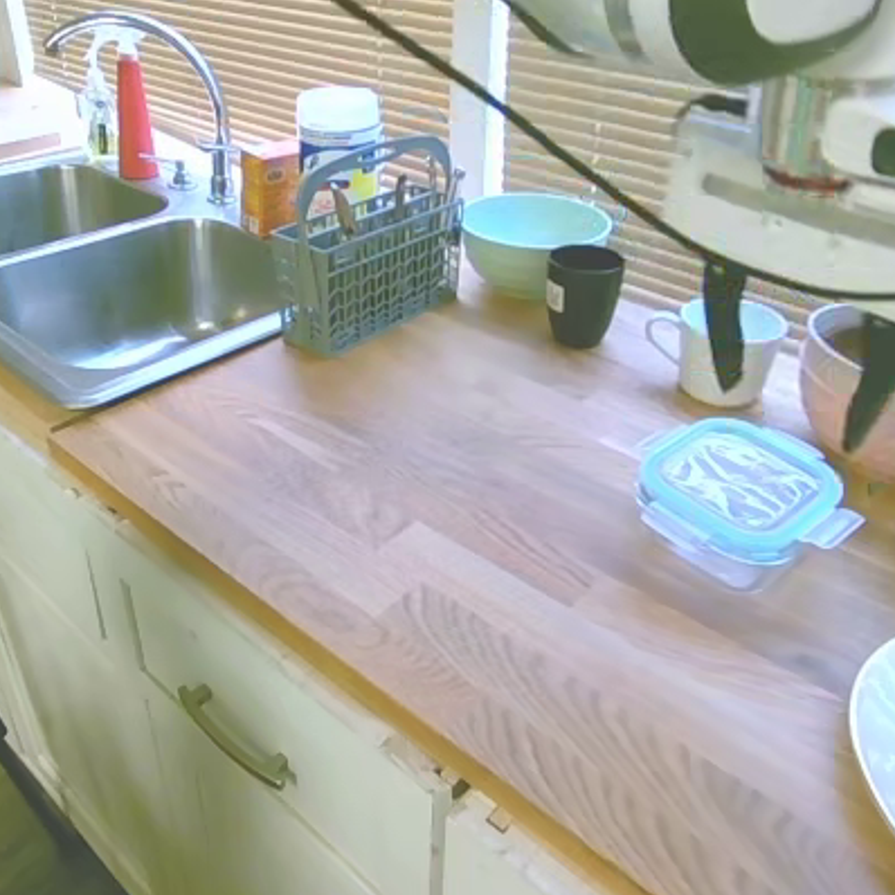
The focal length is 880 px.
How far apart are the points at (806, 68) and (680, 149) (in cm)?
10.9
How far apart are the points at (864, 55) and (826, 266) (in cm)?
11.7
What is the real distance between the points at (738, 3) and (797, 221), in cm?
17.2
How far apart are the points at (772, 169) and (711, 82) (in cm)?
11.1
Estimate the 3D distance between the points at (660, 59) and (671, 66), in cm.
0.6
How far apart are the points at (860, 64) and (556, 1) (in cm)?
14.8
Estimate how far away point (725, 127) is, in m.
0.525
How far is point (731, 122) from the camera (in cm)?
52.2
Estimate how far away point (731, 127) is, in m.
0.523
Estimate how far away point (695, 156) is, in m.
0.535
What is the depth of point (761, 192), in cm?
50.8
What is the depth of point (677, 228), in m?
0.568
